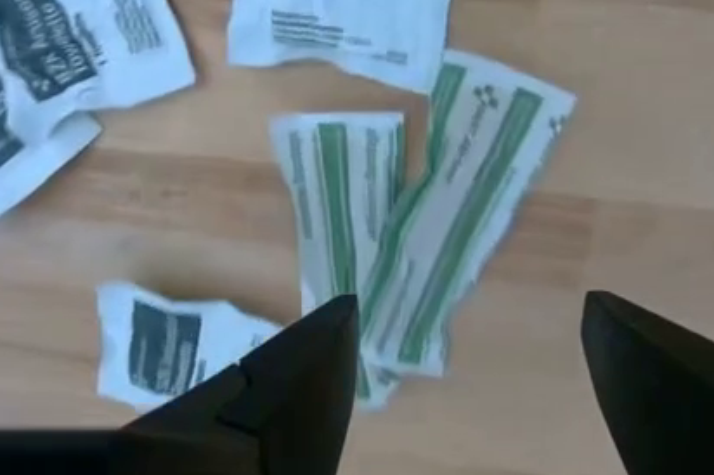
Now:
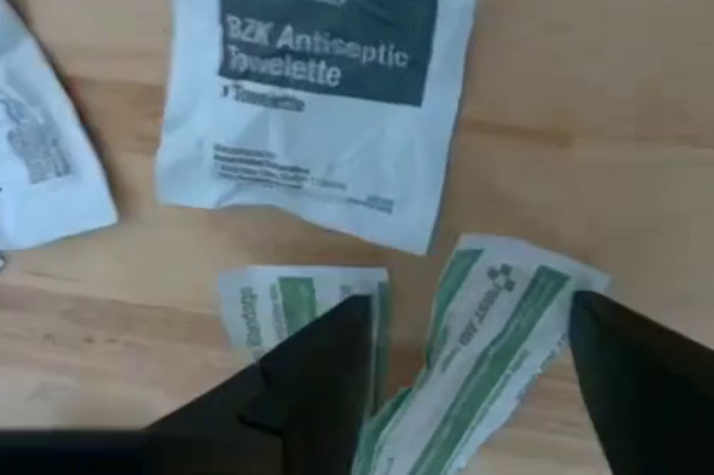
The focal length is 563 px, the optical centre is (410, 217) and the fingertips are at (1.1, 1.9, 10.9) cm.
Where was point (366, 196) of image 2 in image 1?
[386, 51]
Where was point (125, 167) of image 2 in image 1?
[202, 39]
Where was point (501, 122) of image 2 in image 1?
out of view
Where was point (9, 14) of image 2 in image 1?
out of view
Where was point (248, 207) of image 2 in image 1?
[297, 63]
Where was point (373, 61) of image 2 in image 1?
out of view
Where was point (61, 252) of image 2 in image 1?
[146, 116]
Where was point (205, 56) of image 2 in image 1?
out of view
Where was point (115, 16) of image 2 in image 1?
out of view
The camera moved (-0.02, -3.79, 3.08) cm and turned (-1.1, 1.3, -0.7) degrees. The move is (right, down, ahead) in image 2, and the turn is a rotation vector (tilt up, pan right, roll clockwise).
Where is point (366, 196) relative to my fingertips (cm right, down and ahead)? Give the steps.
Same point in image 1: (386, 51)
Lens distortion: small
With the camera's turn undone = (386, 51) rotated by (1.1, -1.3, 0.7) degrees = (375, 39)
Parallax in y = 39 - 196 = -157 px
Pixels from centre = 39 - 217 = -178 px
Depth = (focal length * move down - pixels from centre * move ahead) / parallax = (563 * (-3.79) - (-178) * 3.08) / (-157) = (-2133.77 - (-548.24)) / (-157) = -1585.53 / (-157) = 10.1 cm
Right of the camera = (x - centre x) * depth / focal length = (366 - 410) * 10.1 / 563 = -0.8 cm
Down from the camera = (y - centre y) * depth / focal length = (196 - 217) * 10.1 / 563 = -0.4 cm
Offset = (right, down, depth) - fingertips = (-0.8, -0.4, 10.1) - (1.1, 1.9, 10.9) = (-1.9, -2.3, -0.8) cm
If I closed now, would that point be between the fingertips? no
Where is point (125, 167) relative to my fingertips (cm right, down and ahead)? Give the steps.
Same point in image 1: (202, 39)
Lens distortion: small
With the camera's turn undone = (202, 39) rotated by (1.1, -1.3, 0.7) degrees = (188, 23)
Parallax in y = 23 - 167 = -144 px
Pixels from centre = 23 - 217 = -194 px
Depth = (focal length * move down - pixels from centre * move ahead) / parallax = (563 * (-3.79) - (-194) * 3.08) / (-144) = (-2133.77 - (-597.52)) / (-144) = -1536.25 / (-144) = 10.7 cm
Right of the camera = (x - centre x) * depth / focal length = (125 - 410) * 10.7 / 563 = -5.4 cm
Down from the camera = (y - centre y) * depth / focal length = (167 - 217) * 10.7 / 563 = -1.0 cm
Offset = (right, down, depth) - fingertips = (-5.4, -1.0, 10.7) - (1.1, 1.9, 10.9) = (-6.5, -2.9, -0.2) cm
If I closed now, would that point be between the fingertips? no
